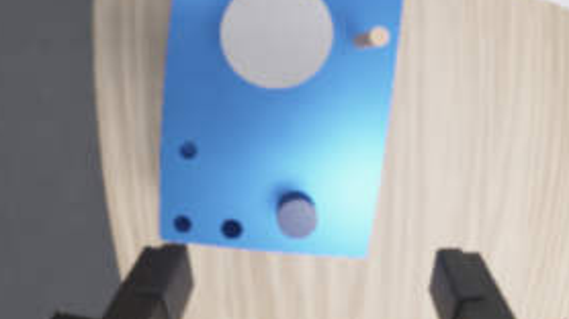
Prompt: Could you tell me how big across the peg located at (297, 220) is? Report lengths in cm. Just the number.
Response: 2.1

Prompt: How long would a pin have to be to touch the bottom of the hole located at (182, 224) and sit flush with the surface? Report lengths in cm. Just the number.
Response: 1.8

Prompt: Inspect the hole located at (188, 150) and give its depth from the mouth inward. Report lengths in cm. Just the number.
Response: 1.2

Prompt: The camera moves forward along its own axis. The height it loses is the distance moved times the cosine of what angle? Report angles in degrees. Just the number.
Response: 13

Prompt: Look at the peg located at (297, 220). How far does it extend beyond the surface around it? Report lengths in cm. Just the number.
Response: 1.7

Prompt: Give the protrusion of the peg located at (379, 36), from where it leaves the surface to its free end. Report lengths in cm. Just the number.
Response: 4.2

